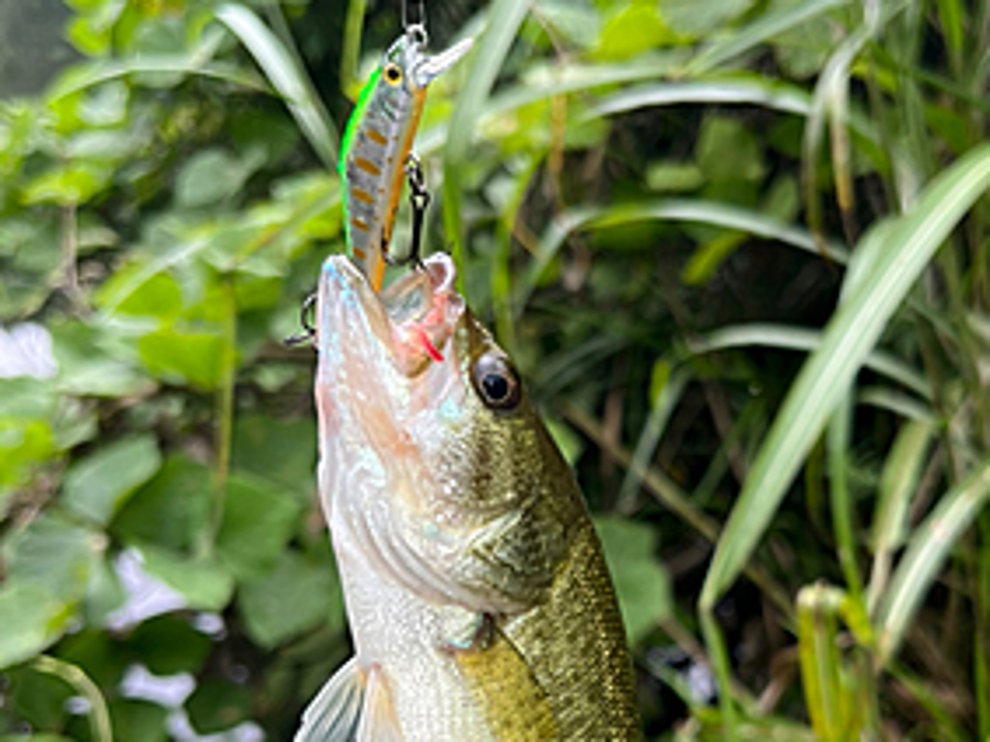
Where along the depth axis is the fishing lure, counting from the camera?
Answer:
375 mm
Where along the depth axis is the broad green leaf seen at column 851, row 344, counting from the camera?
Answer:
572 mm
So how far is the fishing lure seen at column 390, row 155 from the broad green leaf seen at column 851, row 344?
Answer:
228 mm
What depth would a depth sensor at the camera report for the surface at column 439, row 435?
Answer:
454 mm
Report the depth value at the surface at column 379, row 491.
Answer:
443 mm
